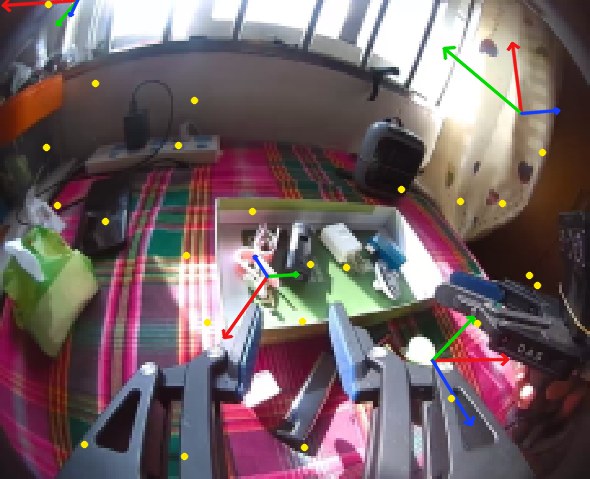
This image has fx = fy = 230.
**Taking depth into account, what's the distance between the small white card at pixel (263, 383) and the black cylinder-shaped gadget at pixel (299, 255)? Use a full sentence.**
The estimated distance from the black cylinder-shaped gadget at pixel (299, 255) to the small white card at pixel (263, 383) is 0.121 m.

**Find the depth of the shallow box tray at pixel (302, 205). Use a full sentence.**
The depth of the shallow box tray at pixel (302, 205) is 0.258 m.

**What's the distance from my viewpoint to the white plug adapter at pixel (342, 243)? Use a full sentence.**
The z-distance from the camera to the white plug adapter at pixel (342, 243) is 0.240 m.

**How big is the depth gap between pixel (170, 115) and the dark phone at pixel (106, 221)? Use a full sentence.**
The range offset of pixel (170, 115) beyond the dark phone at pixel (106, 221) is 0.140 m.

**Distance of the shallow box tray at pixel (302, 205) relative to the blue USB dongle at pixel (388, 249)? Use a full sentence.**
Taking depth into account, the blue USB dongle at pixel (388, 249) and the shallow box tray at pixel (302, 205) are 0.115 m apart.

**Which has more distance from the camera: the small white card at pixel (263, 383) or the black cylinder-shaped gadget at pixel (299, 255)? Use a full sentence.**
Of the black cylinder-shaped gadget at pixel (299, 255) and the small white card at pixel (263, 383), the camera is farther from the black cylinder-shaped gadget.

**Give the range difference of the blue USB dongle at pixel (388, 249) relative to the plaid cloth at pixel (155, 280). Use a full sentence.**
The depth gap between the plaid cloth at pixel (155, 280) and the farther blue USB dongle at pixel (388, 249) is 0.081 m.

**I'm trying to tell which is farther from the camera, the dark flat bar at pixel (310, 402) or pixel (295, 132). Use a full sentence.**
Between pixel (295, 132) and the dark flat bar at pixel (310, 402), the one that lies farther from the camera is pixel (295, 132).

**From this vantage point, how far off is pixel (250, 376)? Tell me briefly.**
Pixel (250, 376) has a depth from the camera of 0.078 m.

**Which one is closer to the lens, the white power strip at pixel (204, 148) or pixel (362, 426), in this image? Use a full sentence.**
Comparing the white power strip at pixel (204, 148) and pixel (362, 426), the smaller distance from the camera belongs to pixel (362, 426).

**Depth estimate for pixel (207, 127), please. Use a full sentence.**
Relative to the camera, pixel (207, 127) sits at a depth of 0.384 m.

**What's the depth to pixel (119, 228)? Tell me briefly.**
The distance from the camera to pixel (119, 228) is 0.197 m.

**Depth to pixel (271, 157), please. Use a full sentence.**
The estimated depth of pixel (271, 157) from the camera is 0.402 m.

